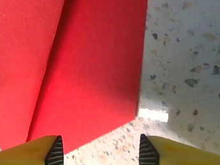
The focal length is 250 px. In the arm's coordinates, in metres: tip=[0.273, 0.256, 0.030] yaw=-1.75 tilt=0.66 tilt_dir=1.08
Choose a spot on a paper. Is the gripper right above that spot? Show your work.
Paper: at (66, 27)
Going straight down, the gripper lands at: (132, 122)
Offset right in the picture ≈ -0.035 m
Offset up in the picture ≈ 0.039 m
Picture right, in the arm's axes = (cos(yaw), sin(yaw)) = (cos(-1.75), sin(-1.75)) = (-0.178, -0.984)
Picture up, in the arm's axes = (-sin(yaw), cos(yaw)) = (0.984, -0.178)
Move = offset right × picture right + offset up × picture up = -0.035 × (-0.178, -0.984) + 0.039 × (0.984, -0.178) = (0.045, 0.027) m
Goal = tip + move = (0.273, 0.256) + (0.045, 0.027) = (0.318, 0.283) m
Distance to move = √(0.045² + 0.027²) = 0.052 m
Lined up (within 0.02 m)? 0.052 ≥ 0.02, so no
